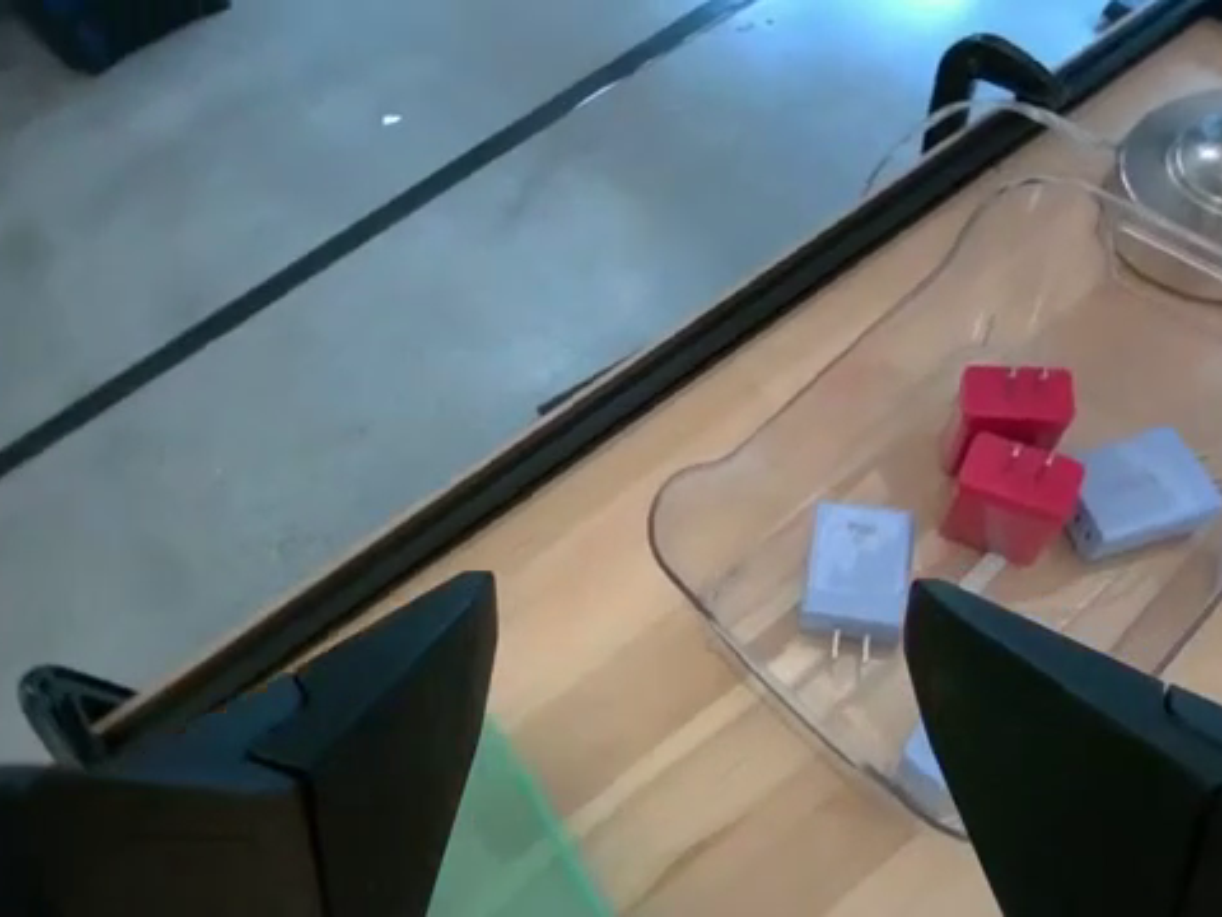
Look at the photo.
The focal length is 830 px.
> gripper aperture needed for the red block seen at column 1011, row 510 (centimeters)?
4.6 cm.
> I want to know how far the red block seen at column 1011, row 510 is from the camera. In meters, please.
0.350 m.
